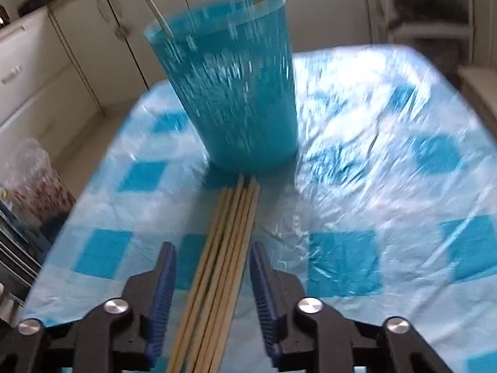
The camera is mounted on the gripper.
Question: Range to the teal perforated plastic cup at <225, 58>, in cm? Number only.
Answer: 20.1

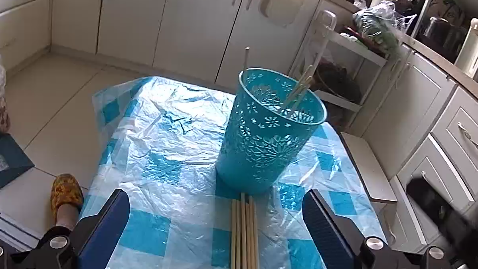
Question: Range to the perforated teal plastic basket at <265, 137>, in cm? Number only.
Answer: 29.3

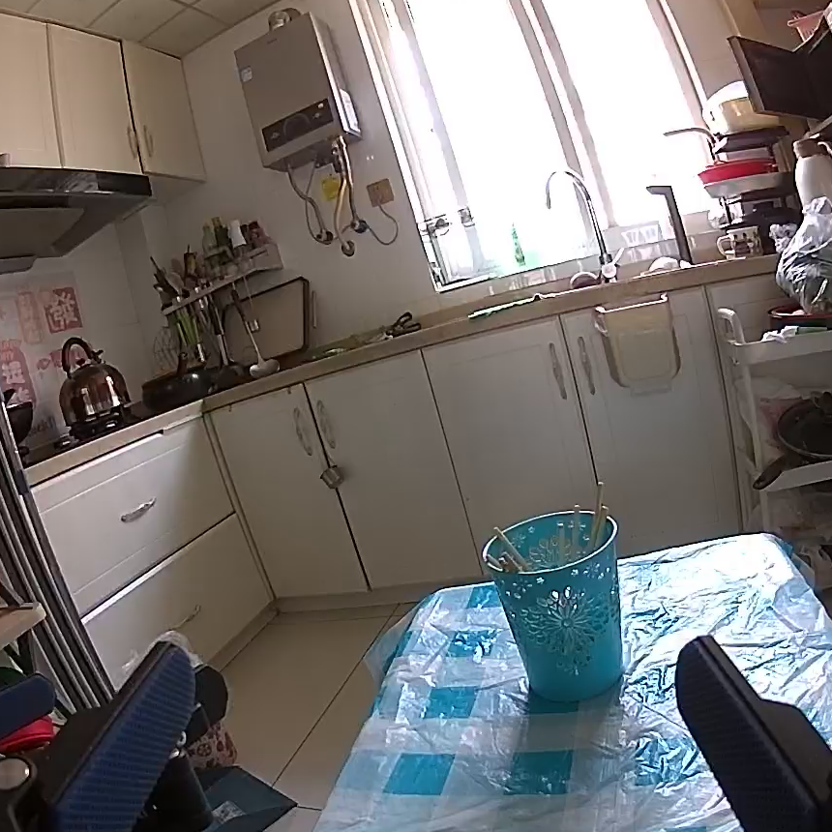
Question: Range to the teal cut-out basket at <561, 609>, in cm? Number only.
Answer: 51.2

